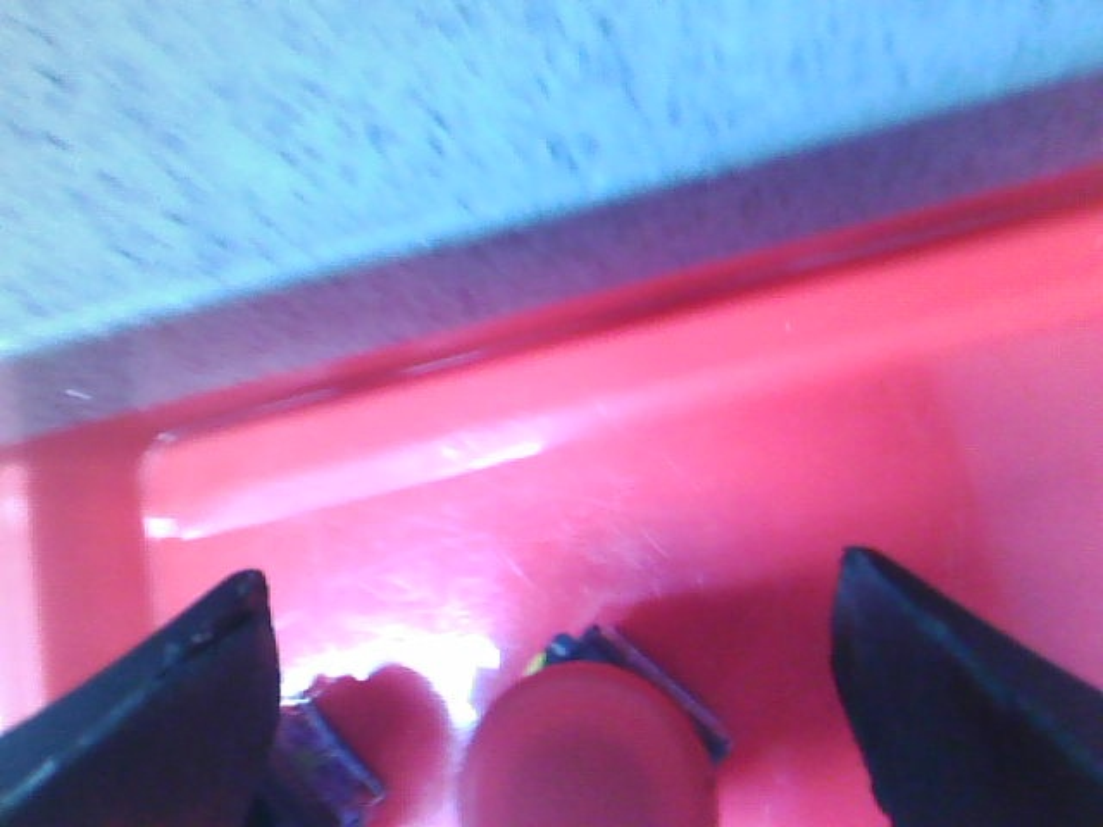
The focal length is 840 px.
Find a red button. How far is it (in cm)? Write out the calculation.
Position in the image: (586, 750)
Opposite edges: (471, 744), (704, 744)
Apparent size = 704 − 471 = 233 px
Actual size ≈ 3.1 cm
Depth = focal length × actual size ÷ apparent size = 840 × 3.1 ÷ 233 = 11.2 cm
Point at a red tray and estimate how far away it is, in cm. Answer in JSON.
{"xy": [690, 448], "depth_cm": 20.1}
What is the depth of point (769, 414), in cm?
20.0
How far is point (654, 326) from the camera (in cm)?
20.5
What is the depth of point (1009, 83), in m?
0.12
